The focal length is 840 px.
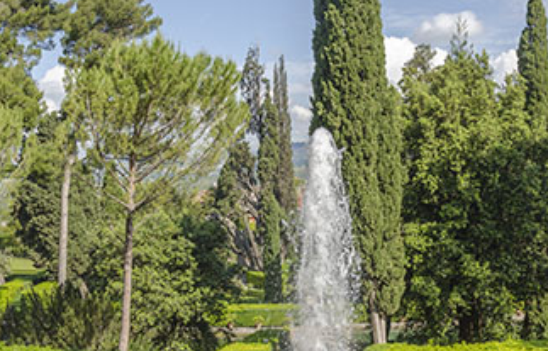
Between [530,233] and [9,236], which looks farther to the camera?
[9,236]

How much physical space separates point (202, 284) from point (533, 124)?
9.63m

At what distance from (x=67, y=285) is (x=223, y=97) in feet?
24.6

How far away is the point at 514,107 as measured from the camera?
2117 cm

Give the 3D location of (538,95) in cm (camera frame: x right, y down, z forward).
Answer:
(714, -214, 2254)

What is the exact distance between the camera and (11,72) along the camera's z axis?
99.2 feet

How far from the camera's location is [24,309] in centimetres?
2180

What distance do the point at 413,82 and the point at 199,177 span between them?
5.86 meters

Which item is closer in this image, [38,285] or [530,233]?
[530,233]

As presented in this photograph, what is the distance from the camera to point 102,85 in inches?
782

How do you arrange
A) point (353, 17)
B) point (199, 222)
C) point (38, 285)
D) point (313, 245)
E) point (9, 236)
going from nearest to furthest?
point (313, 245) < point (353, 17) < point (199, 222) < point (38, 285) < point (9, 236)

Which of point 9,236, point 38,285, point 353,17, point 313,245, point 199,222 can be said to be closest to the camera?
point 313,245

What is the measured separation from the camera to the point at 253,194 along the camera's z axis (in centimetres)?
4674

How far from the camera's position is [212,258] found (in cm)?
2264

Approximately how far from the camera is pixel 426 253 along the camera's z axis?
18.7m

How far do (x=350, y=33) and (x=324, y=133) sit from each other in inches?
93.0

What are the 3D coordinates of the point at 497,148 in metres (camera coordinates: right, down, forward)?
(5.01, -0.60, 18.63)

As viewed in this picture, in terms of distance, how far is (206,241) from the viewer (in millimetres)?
22773

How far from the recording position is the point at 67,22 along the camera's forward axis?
34136 mm

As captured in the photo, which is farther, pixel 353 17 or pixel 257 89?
pixel 257 89

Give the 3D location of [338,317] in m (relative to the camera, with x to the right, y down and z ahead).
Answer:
(1.03, 2.28, 13.25)

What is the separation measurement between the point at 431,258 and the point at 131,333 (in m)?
8.28

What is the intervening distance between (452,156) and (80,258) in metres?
19.9
